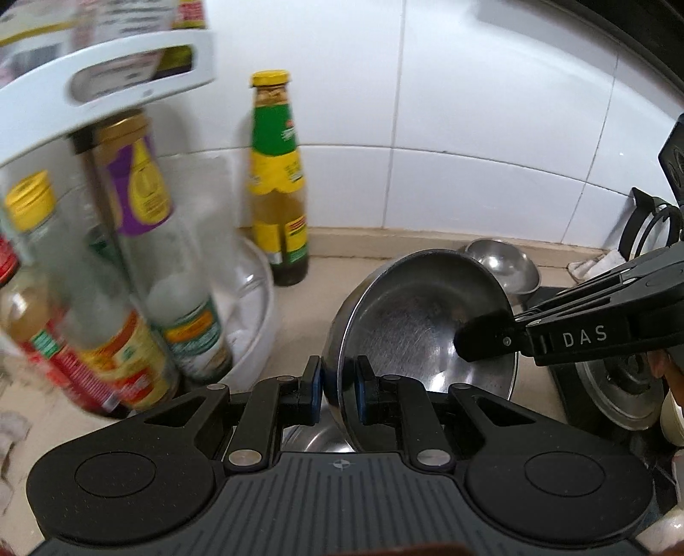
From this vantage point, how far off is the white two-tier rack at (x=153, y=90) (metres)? Maybe 0.126 m.
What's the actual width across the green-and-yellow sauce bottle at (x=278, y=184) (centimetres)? It measures about 6.1 cm.
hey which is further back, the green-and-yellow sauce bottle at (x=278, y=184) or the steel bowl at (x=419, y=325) The green-and-yellow sauce bottle is farther.
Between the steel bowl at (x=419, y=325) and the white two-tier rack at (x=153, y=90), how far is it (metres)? roughly 0.200 m
